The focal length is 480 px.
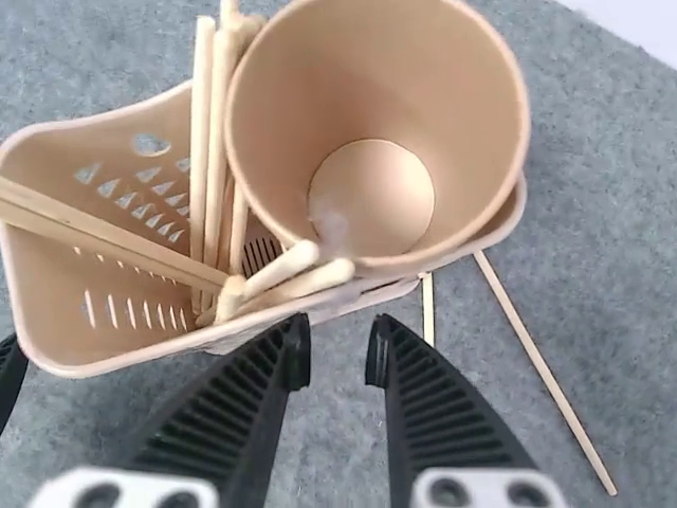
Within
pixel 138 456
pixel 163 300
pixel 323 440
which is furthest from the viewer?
pixel 323 440

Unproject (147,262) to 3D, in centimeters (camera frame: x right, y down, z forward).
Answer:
(-6.8, 0.5, 17.7)

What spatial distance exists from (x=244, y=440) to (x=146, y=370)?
22.4 cm

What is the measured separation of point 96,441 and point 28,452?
0.137ft

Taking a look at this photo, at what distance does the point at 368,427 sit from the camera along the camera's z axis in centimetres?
28.3

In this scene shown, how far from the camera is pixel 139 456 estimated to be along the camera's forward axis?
0.080 meters

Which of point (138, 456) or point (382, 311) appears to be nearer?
point (138, 456)

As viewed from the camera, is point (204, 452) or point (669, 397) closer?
point (204, 452)

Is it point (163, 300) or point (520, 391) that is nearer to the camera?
point (163, 300)

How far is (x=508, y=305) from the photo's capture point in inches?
11.57

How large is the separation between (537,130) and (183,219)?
0.765ft

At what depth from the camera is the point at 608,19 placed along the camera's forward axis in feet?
1.072

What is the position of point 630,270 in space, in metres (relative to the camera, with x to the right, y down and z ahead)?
(0.183, 0.013, 0.298)

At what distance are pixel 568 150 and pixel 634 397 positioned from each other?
6.14 inches

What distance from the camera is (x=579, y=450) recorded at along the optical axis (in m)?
0.279

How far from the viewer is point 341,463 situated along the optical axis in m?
0.280

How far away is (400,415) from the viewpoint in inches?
3.73

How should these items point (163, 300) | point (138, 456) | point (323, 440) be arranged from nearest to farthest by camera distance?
1. point (138, 456)
2. point (163, 300)
3. point (323, 440)

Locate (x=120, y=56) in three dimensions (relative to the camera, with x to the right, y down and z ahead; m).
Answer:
(-0.150, -0.135, 0.339)

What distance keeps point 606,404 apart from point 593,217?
11.3 cm

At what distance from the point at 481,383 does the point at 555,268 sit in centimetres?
8.5

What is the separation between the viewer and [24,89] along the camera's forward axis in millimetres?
336

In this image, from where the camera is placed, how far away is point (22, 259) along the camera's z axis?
14.0cm
